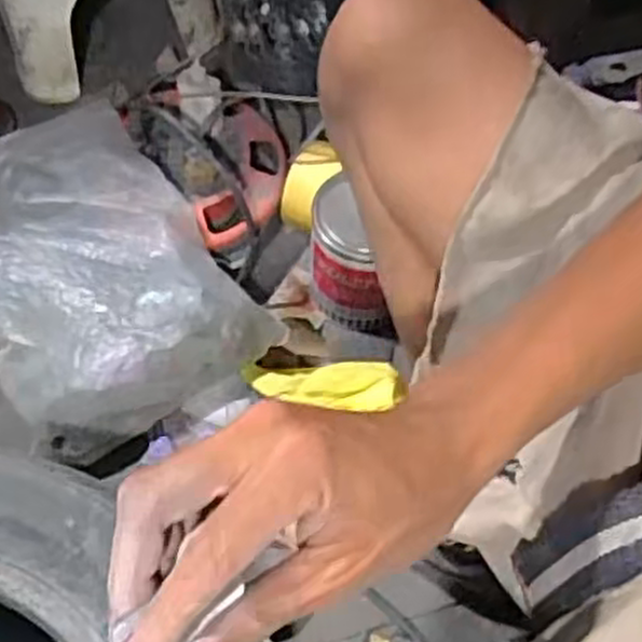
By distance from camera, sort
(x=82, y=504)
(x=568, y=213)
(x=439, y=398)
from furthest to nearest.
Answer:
(x=82, y=504) > (x=568, y=213) > (x=439, y=398)

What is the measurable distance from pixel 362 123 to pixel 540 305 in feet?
0.592

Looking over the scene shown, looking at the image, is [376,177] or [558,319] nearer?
[558,319]

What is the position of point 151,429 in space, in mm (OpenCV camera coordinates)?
(-155, 100, 778)

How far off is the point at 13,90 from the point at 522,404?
0.848 meters

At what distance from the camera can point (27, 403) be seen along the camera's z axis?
74.3 centimetres

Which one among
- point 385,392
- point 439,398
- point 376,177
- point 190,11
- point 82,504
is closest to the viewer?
point 439,398

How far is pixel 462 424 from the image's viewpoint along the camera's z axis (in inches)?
13.48

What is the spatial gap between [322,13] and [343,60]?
53.7 cm

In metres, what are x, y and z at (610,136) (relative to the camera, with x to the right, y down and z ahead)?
(0.165, -0.105, 0.479)

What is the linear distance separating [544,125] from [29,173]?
483mm

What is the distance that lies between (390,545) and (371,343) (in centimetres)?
54.3

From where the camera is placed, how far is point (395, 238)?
53.3 cm

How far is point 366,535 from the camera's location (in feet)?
1.014

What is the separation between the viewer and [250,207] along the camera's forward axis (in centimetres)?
83.9

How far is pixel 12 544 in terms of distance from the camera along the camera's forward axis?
0.584 m

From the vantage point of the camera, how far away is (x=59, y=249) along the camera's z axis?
768 mm

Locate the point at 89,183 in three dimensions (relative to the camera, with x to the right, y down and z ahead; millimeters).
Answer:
(-207, -122, 773)

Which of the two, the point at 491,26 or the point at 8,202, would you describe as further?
the point at 8,202

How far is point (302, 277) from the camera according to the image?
2.897ft

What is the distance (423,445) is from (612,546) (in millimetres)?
118

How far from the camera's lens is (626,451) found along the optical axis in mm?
410

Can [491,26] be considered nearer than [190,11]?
Yes
